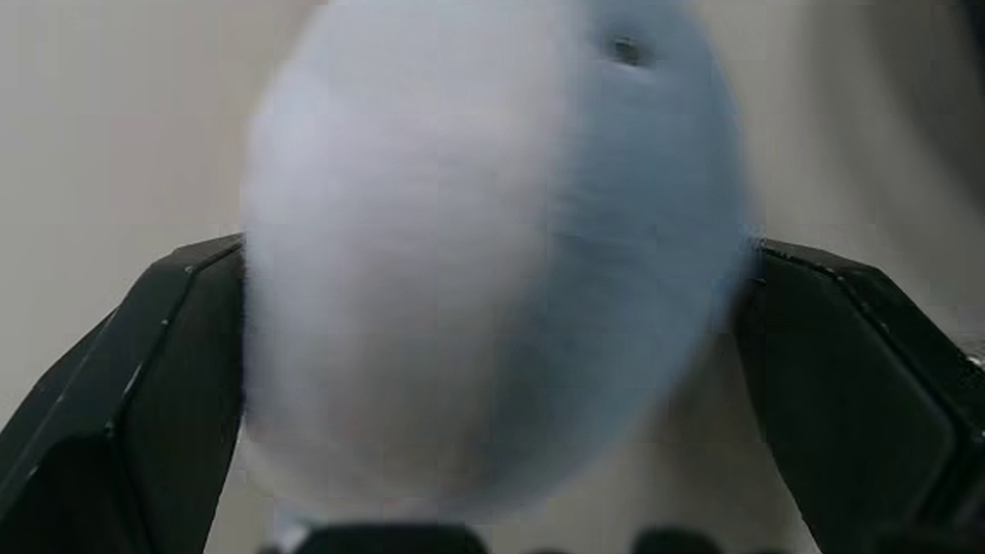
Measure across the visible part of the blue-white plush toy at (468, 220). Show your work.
Physical size ≈ 8.0 cm
Edges: (246, 410), (696, 26)
Apparent size = √((696 − 246)² + (410 − 26)²) = 592 px
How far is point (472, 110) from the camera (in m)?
0.074
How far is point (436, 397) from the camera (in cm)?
7.8
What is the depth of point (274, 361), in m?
0.083
